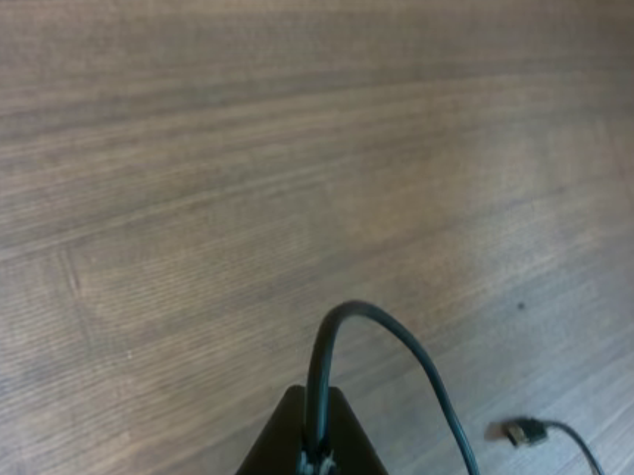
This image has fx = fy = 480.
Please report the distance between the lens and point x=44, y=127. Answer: It's about 20.7 cm away.
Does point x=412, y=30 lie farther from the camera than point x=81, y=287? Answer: yes
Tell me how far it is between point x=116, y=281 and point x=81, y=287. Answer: It comes to 1.4 cm.
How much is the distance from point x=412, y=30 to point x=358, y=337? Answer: approx 21.5 cm
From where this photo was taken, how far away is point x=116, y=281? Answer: Its depth is about 20.7 cm.
